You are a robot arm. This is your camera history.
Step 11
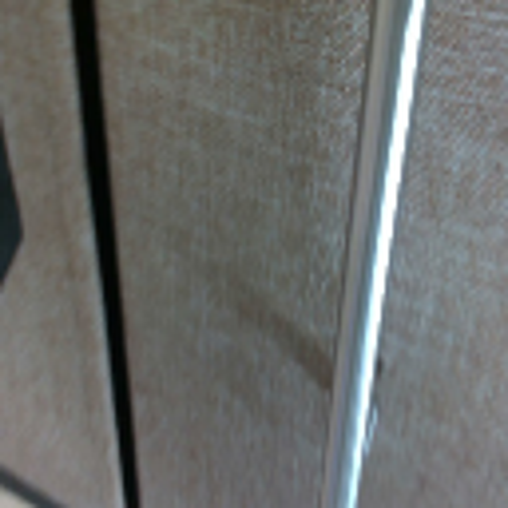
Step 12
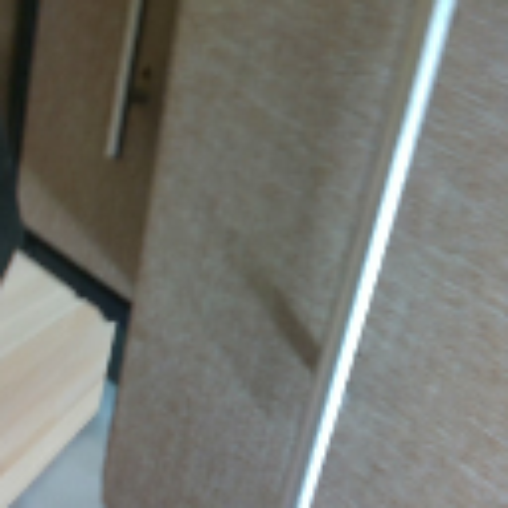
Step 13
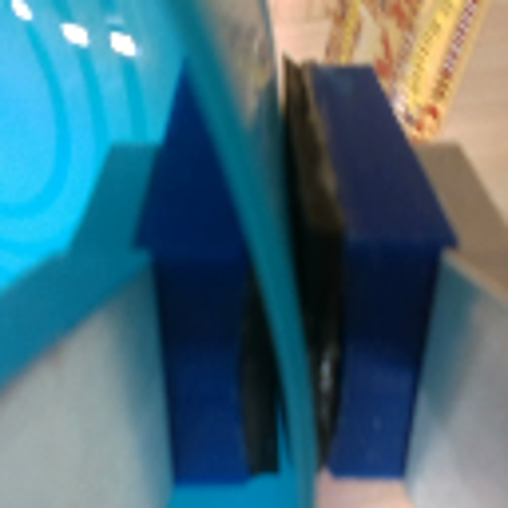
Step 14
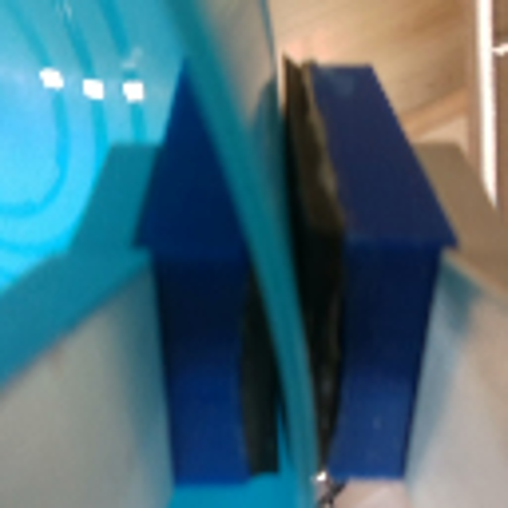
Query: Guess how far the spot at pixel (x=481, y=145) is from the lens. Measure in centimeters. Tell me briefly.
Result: About 64.7 cm.
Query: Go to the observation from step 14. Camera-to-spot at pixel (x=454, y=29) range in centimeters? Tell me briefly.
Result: Its depth is about 59.6 cm.
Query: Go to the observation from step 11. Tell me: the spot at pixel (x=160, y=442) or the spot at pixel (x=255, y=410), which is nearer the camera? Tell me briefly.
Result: The spot at pixel (x=255, y=410) is in front.
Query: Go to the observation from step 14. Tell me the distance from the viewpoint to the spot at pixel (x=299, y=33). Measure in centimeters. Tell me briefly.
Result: The camera is 56.9 cm from the spot at pixel (x=299, y=33).
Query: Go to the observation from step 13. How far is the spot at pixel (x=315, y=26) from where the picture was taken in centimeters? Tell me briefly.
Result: It's roughly 37.7 cm from the lens.
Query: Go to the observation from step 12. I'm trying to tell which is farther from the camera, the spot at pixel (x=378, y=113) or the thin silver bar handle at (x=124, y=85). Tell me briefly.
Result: The thin silver bar handle at (x=124, y=85) is further.
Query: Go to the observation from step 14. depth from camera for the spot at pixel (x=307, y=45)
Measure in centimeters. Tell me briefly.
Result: Close to 57.6 cm.
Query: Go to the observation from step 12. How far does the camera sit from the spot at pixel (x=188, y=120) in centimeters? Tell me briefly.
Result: It's 22.2 cm away.
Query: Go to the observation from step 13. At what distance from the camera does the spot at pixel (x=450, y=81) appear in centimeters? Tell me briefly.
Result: 26.8 cm or so.
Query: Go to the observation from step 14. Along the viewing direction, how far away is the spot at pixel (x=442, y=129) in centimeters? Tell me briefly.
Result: Estimated at 64.3 cm.
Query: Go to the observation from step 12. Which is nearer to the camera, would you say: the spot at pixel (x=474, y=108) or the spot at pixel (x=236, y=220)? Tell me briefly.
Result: The nearer one is the spot at pixel (x=474, y=108).
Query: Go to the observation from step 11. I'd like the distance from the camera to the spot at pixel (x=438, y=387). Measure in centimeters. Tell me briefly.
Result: That's 15.6 cm.
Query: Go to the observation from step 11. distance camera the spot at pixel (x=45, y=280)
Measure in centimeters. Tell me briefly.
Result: Its depth is about 21.2 cm.
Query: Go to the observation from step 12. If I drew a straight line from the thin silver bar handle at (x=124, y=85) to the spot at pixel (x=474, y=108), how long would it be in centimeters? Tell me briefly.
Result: That's roughly 28.1 cm.
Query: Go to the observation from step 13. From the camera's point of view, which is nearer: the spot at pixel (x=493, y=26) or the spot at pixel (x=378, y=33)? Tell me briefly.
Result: The spot at pixel (x=378, y=33) is nearer the lens.
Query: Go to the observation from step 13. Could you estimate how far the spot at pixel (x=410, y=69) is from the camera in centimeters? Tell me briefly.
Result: Roughly 27.1 cm.
